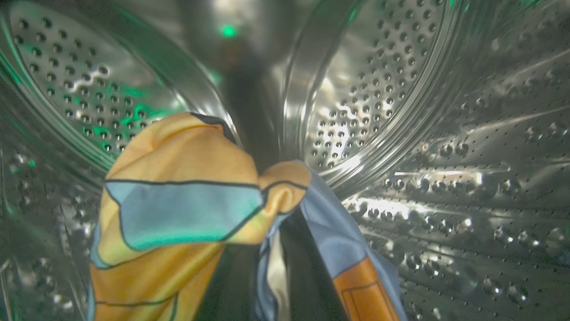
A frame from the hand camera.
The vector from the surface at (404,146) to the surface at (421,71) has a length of 3.5 inches.
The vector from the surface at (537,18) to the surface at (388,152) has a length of 7.2 inches.
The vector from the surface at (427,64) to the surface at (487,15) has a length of 2.6 inches.
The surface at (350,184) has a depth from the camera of 13.0 inches.
